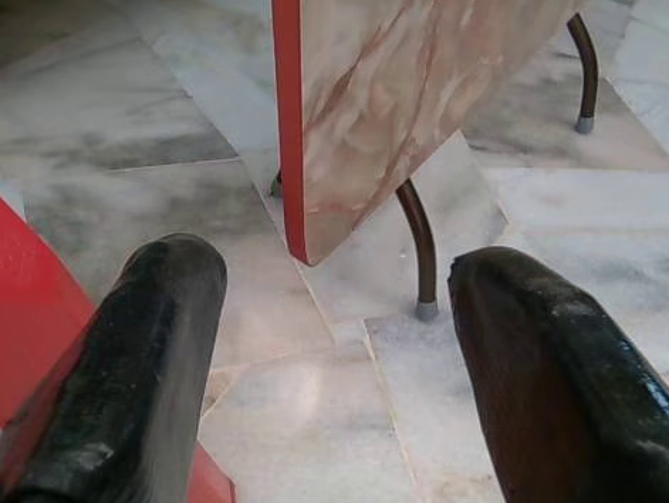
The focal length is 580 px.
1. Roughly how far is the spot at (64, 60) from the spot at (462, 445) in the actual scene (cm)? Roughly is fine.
85cm
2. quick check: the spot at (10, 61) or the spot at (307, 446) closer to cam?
the spot at (307, 446)
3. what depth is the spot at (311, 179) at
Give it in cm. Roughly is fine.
37cm
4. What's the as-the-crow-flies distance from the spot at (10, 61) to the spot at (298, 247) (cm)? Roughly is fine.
79cm
